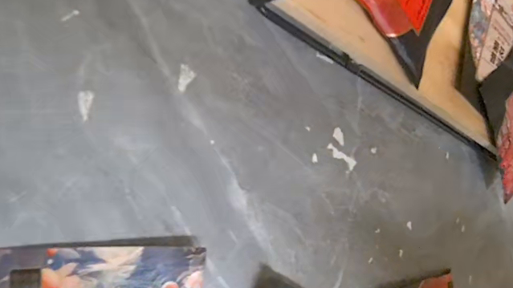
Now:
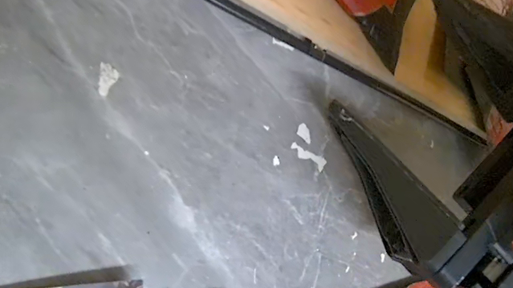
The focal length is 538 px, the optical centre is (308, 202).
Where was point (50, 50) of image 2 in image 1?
[145, 50]
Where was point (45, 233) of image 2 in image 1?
[131, 202]
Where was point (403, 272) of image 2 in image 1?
[418, 268]
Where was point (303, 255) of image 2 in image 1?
[333, 243]
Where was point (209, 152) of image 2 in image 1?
[261, 145]
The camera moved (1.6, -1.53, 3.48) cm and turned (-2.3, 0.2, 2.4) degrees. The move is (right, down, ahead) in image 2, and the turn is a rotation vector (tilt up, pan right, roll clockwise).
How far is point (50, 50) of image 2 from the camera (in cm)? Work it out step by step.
Match in image 1: (145, 50)
Lens distortion: small, but non-square pixels can throw off triangulation
Depth by eye ≈ 17.3 cm
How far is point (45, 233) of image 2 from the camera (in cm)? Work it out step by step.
Match in image 1: (131, 202)
Lens distortion: small
Corrected for the turn = (131, 202) rotated by (2.3, -0.2, -2.4) degrees = (129, 188)
Disparity in x = 129 − 45 = 84 px
Pixels from centre = 129 − 308 = -179 px
Depth = (focal length × move right − pixels from centre × move ahead) ÷ disparity = (538 × 1.6 − (-179) × 3.48) ÷ 84 = (860.8 − (-622.92)) ÷ 84 = 1483.72 ÷ 84 = 17.7 cm
